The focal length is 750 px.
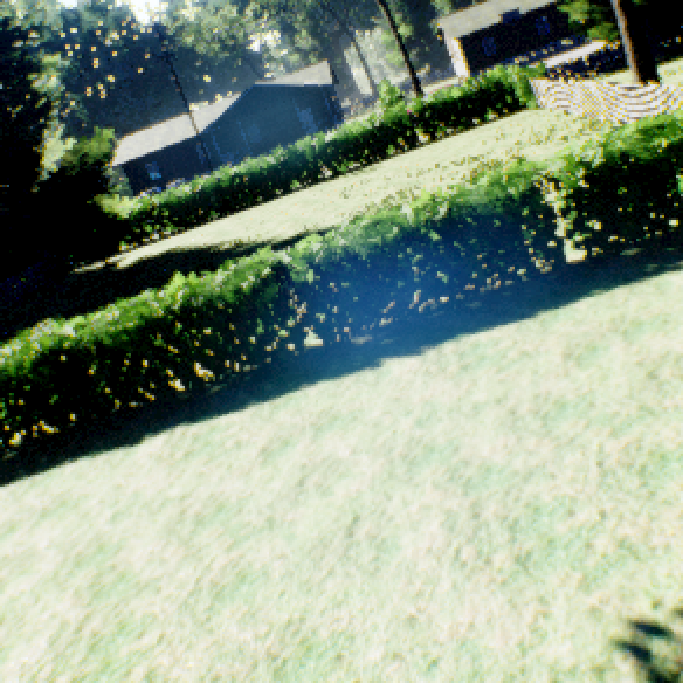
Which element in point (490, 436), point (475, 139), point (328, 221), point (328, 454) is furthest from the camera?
point (475, 139)

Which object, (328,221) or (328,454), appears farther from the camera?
(328,221)

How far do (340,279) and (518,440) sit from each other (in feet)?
15.4

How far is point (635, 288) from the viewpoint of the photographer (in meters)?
10.5

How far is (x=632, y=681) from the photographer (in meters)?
5.13

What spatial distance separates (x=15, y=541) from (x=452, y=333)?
21.7 ft

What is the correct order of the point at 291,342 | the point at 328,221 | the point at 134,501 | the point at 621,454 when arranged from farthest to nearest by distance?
the point at 328,221
the point at 291,342
the point at 134,501
the point at 621,454

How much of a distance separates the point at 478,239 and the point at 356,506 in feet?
17.1

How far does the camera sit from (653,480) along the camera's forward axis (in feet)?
22.2

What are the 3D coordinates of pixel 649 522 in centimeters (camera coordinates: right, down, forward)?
(239, 135, 632)

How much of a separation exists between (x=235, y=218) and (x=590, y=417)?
28173 mm

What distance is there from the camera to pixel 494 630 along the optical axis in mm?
5910

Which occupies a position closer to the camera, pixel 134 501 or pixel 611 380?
pixel 611 380

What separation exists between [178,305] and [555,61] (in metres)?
51.1

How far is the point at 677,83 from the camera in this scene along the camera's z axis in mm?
25619

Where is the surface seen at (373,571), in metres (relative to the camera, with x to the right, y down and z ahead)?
(0.26, 1.93, 7.01)

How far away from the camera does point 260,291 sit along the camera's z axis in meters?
12.1

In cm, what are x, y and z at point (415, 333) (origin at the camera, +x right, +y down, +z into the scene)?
(114, -20, 1201)

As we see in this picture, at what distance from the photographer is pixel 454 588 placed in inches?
254

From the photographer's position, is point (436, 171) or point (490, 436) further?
point (436, 171)

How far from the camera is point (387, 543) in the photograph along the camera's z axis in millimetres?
7306

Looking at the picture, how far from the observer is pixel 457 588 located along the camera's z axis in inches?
254

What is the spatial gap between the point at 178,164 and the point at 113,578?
61968mm
